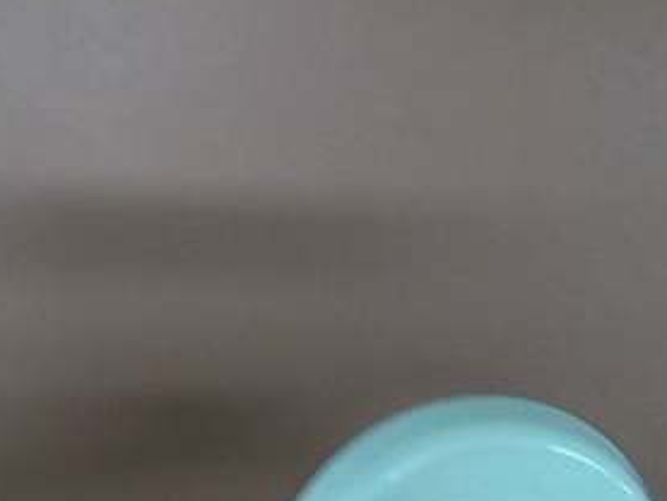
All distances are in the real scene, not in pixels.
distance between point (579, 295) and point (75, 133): 22.6 cm
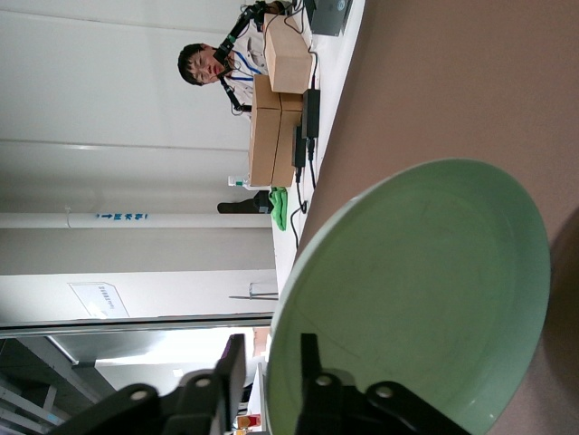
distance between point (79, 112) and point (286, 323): 287.0 cm
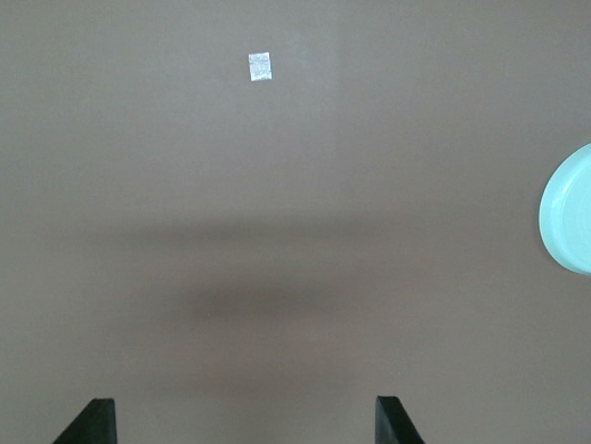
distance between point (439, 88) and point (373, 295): 26.8 cm
